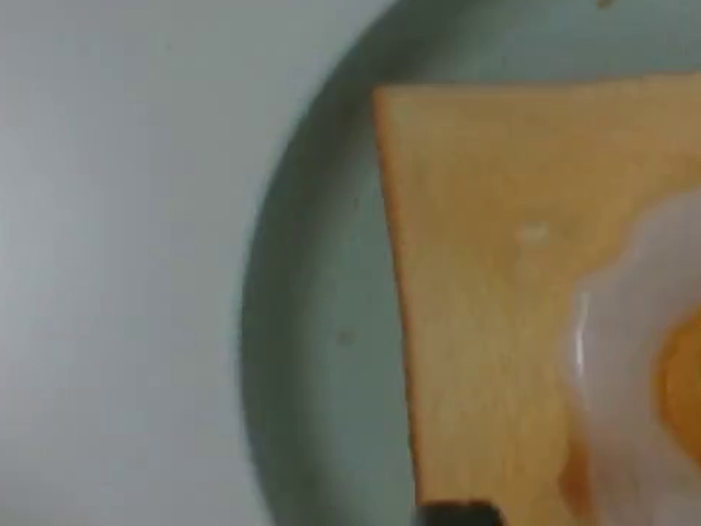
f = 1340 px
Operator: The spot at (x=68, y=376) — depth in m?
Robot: Around 0.272 m.
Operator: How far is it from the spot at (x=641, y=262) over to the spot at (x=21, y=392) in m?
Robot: Around 0.126 m.
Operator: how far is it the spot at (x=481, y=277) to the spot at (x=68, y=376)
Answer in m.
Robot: Around 0.089 m.
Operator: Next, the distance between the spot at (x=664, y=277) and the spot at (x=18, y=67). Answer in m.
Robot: Around 0.137 m.
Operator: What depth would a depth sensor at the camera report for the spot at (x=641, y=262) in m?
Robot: Around 0.243 m.
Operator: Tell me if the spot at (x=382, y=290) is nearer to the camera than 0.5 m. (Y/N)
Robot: Y.
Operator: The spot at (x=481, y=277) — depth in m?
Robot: Around 0.245 m.
